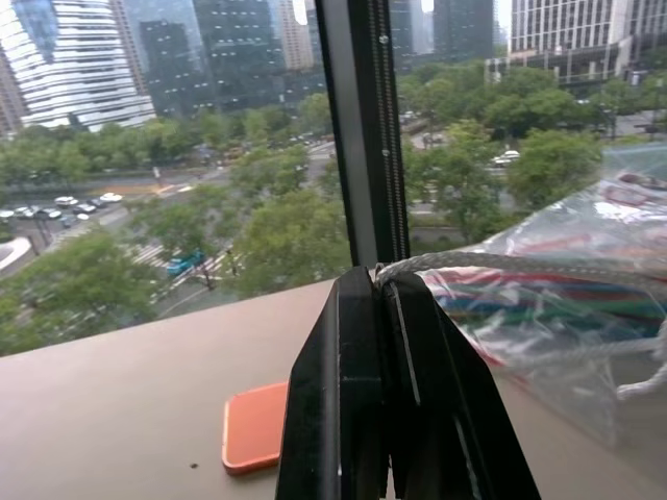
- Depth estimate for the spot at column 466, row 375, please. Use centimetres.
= 6.4
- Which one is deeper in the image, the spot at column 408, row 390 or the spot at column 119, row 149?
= spot at column 119, row 149
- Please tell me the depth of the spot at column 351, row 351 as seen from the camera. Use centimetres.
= 6.7
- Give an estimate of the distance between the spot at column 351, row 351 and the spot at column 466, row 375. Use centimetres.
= 1.8
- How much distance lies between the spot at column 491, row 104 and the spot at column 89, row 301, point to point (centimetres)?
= 104.8
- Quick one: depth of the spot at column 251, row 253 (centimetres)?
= 102.2
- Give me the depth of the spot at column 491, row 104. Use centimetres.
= 89.4
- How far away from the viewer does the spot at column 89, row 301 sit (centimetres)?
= 99.6
